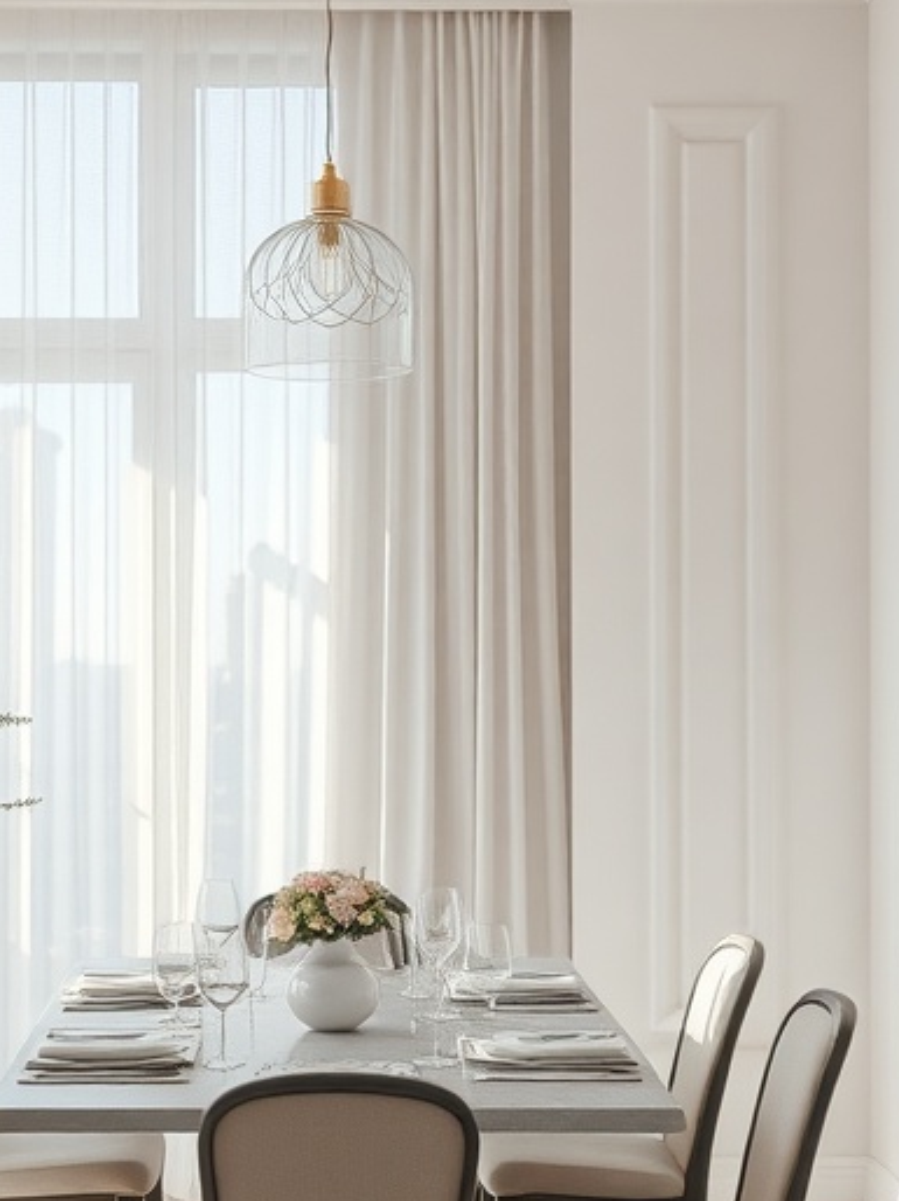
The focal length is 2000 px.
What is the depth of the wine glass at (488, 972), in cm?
363.9
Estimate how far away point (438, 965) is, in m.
3.586
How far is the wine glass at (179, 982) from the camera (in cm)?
352.7
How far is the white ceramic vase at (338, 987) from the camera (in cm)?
352.3
